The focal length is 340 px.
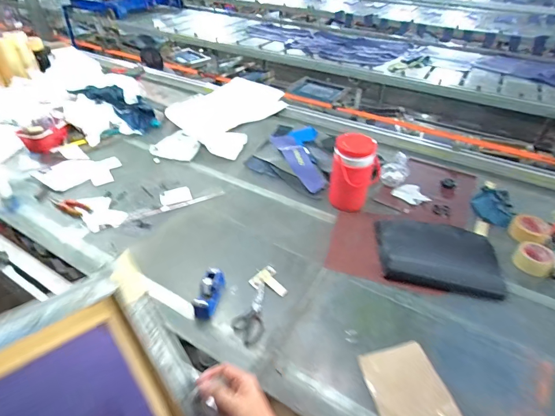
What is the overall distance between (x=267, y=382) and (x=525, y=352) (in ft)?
1.953

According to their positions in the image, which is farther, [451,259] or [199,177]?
[199,177]

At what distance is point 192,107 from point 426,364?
170.3 centimetres

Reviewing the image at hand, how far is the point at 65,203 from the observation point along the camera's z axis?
1.209 meters

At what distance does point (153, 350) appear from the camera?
515 millimetres

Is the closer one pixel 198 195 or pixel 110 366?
pixel 110 366

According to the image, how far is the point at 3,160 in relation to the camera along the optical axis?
1.464 m

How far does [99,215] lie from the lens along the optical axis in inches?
47.50

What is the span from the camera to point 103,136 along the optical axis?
167.3cm

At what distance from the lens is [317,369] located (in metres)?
0.781

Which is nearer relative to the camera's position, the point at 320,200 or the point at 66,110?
the point at 320,200

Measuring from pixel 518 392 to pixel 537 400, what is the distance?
0.116 ft

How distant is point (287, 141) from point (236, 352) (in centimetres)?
109.6

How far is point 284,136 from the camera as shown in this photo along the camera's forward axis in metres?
1.706

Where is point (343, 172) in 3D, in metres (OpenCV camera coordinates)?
(0.221, -0.119, 1.133)

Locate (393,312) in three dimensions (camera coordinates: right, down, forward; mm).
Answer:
(306, 274, 891)

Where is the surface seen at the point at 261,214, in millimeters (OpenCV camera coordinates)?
(-59, 24, 1213)

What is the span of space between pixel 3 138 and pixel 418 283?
1.864m

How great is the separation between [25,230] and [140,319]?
925 millimetres

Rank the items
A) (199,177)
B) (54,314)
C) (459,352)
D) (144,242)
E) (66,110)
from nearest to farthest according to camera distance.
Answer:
(54,314) < (459,352) < (144,242) < (199,177) < (66,110)

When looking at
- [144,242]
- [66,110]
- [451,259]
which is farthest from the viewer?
[66,110]

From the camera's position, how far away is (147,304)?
21.71 inches

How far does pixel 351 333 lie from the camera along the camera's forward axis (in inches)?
33.79
